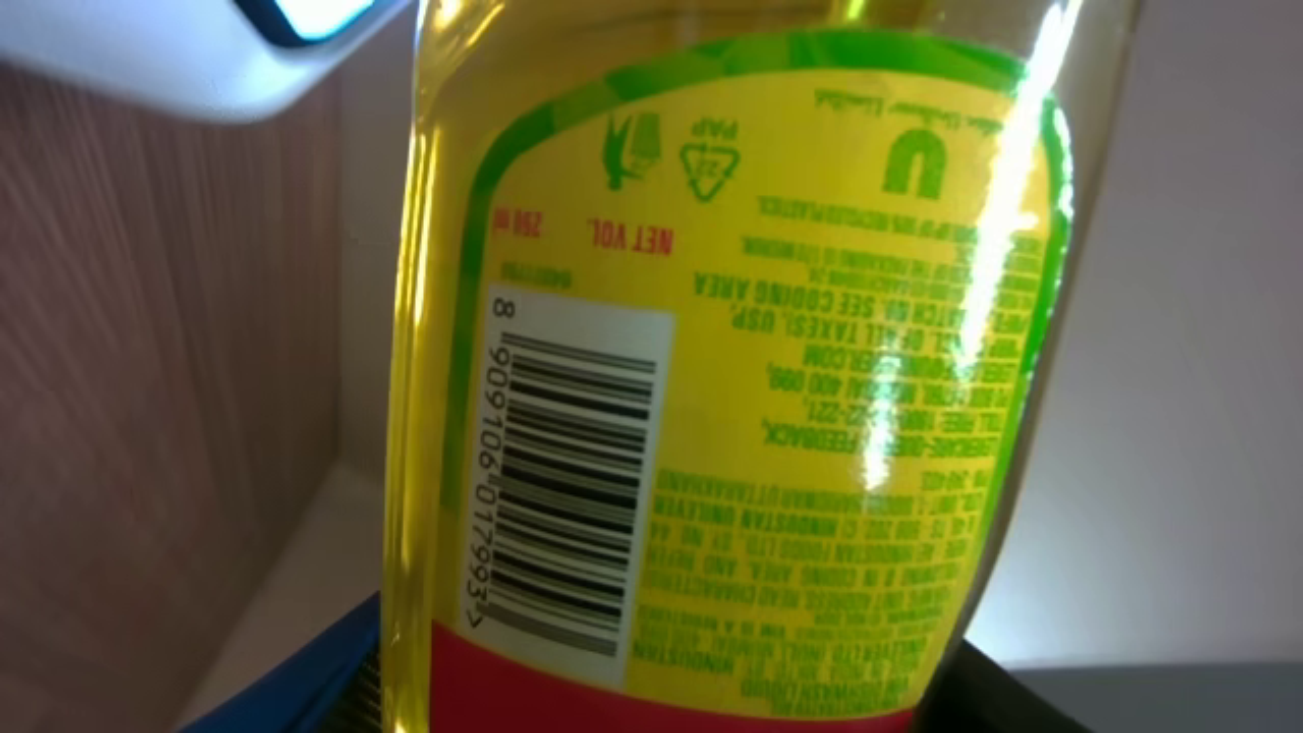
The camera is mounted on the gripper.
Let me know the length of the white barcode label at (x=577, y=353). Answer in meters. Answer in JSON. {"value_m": 0.032}
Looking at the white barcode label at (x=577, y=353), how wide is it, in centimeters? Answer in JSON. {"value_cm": 1.6}
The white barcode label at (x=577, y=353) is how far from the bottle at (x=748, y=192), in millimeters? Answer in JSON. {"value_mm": 19}
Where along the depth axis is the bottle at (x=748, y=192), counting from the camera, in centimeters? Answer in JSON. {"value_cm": 5.1}
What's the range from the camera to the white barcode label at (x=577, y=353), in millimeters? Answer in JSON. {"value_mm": 54}
